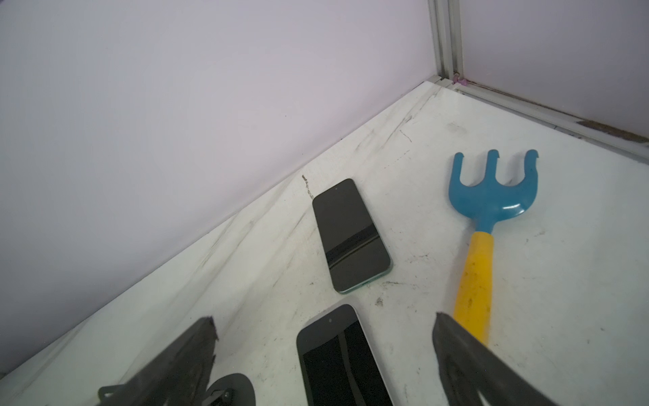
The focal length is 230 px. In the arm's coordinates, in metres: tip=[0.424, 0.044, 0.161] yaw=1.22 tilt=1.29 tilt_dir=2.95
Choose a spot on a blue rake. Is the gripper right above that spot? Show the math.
Blue rake: at (492, 204)
Going straight down, the gripper lands at: (407, 385)
Gap right in the picture: about 0.115 m
Gap up in the picture: about 0.118 m
Picture right, in the arm's axes = (cos(yaw), sin(yaw)) = (cos(1.22), sin(1.22)) = (0.344, 0.939)
Picture up, in the arm's axes = (-sin(yaw), cos(yaw)) = (-0.939, 0.344)
Move = gap right * picture right + gap up * picture up = 0.115 * (0.344, 0.939) + 0.118 * (-0.939, 0.344) = (-0.071, 0.149) m
Target = tip + move = (0.424, 0.044) + (-0.071, 0.149) = (0.353, 0.193) m
Distance to move = sqrt((-0.071)^2 + 0.149^2) = 0.165 m
Lined up (within 0.02 m)? 0.165 >= 0.02, so no
